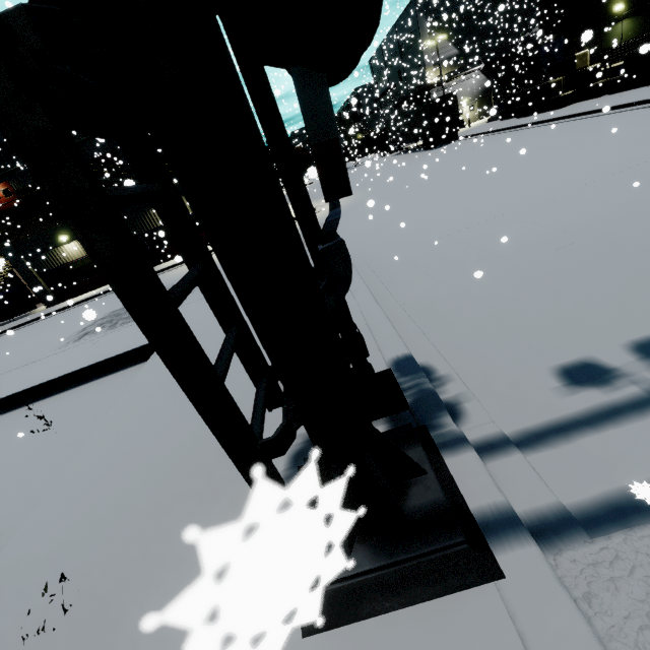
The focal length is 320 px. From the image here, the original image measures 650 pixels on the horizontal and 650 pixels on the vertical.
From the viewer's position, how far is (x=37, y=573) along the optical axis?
11.0 feet

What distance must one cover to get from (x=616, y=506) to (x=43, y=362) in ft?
47.7

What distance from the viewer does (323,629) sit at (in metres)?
2.10

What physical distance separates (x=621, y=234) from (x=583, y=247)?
667 mm

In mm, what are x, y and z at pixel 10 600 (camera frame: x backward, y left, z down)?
(-3174, 3070, 2693)

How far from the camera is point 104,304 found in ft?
61.6

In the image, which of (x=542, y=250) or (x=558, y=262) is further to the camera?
(x=542, y=250)

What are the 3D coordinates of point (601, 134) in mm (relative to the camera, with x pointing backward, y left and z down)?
(-12820, -10917, -7512)

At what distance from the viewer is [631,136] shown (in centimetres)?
1109

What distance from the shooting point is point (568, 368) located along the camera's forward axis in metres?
3.61

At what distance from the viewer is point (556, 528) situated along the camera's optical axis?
233cm

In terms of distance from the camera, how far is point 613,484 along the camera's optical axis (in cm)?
250

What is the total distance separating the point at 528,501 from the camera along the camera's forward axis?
254 centimetres

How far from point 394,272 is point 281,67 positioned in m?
6.23

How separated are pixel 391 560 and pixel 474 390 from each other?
228 centimetres

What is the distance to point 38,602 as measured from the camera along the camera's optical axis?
9.96 ft

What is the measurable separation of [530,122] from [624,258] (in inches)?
889

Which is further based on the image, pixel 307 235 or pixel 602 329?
pixel 602 329

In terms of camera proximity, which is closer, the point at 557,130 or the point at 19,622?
the point at 19,622

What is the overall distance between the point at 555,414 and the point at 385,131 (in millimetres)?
53822

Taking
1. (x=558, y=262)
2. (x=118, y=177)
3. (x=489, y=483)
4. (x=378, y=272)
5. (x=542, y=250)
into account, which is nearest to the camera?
(x=489, y=483)

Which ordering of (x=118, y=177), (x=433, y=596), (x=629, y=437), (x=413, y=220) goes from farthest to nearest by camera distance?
(x=118, y=177) > (x=413, y=220) > (x=629, y=437) > (x=433, y=596)

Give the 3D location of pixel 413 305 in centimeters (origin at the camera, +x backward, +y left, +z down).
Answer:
(-608, -166, -37)
